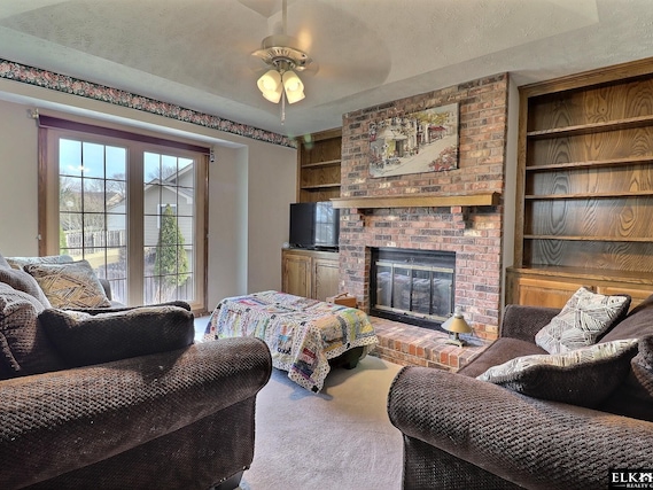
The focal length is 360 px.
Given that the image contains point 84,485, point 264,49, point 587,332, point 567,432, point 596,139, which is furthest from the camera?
point 596,139

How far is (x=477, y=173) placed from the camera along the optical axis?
3.26 m

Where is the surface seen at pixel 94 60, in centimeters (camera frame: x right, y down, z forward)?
(-184, -146, 284)

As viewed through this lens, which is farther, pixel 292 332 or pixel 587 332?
pixel 292 332

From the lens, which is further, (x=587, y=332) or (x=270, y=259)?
(x=270, y=259)

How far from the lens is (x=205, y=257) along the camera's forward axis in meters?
4.62

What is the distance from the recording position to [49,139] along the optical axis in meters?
3.30

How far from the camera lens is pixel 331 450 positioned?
1857 mm

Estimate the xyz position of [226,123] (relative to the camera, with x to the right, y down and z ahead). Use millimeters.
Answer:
(-1223, -1487, 4389)

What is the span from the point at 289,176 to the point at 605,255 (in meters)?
3.87

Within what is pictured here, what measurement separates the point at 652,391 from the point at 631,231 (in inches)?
114

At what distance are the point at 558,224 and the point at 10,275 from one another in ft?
13.5

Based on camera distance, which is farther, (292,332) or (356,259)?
(356,259)

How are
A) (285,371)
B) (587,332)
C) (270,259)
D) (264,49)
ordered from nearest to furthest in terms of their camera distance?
(587,332) < (264,49) < (285,371) < (270,259)

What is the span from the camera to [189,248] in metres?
4.50

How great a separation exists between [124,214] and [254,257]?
65.2 inches

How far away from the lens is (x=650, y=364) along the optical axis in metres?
0.89

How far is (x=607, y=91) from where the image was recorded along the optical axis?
10.5ft

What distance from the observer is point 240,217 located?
4.87 metres

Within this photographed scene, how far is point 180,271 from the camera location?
4.41 meters

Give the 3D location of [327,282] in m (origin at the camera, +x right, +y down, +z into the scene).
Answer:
(0.01, 0.49, 4.68)

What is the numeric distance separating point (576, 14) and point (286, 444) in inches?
124

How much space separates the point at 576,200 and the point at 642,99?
939 millimetres
